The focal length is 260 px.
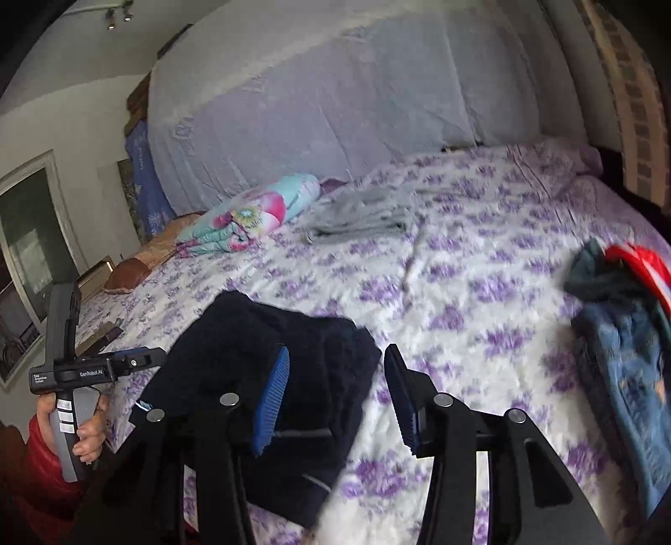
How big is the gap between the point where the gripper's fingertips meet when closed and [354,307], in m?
0.207

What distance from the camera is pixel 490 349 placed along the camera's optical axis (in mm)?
216

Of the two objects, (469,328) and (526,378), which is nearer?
(526,378)

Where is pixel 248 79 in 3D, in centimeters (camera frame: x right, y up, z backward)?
(-35.7, 83.3, -74.4)

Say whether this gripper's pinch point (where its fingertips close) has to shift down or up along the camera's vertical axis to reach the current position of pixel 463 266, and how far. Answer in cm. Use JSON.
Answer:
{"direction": "up", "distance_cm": 6.5}

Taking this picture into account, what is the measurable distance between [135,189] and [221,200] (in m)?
0.957

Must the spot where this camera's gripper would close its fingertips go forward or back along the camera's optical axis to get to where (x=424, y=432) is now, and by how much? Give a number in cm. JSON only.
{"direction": "back", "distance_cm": 6.4}

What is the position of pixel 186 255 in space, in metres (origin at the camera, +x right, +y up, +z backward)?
(-0.546, 0.109, -0.821)

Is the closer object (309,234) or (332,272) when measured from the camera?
(332,272)

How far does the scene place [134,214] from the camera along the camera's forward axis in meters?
1.443

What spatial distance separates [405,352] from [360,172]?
770mm

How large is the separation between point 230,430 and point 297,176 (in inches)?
37.29

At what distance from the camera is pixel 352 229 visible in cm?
54.5

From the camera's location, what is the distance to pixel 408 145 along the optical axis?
71.3 centimetres

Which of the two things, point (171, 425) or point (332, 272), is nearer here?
point (171, 425)

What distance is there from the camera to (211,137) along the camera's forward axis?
919 mm

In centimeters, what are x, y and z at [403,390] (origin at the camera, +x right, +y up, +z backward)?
(2.3, -3.7, -8.4)

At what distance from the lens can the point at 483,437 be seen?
0.061 metres

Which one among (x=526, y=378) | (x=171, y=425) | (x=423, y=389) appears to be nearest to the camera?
(x=171, y=425)

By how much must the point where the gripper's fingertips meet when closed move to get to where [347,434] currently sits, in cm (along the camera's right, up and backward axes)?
(0.6, -7.4, -3.9)

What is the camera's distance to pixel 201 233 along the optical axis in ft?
2.455

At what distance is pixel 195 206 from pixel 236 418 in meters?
1.386

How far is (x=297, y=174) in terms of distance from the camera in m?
0.905

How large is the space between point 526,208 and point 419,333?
0.470 metres

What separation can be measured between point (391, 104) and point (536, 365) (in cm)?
80.9

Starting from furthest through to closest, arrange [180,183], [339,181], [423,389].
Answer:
[180,183] > [339,181] > [423,389]

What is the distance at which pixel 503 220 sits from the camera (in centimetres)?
45.0
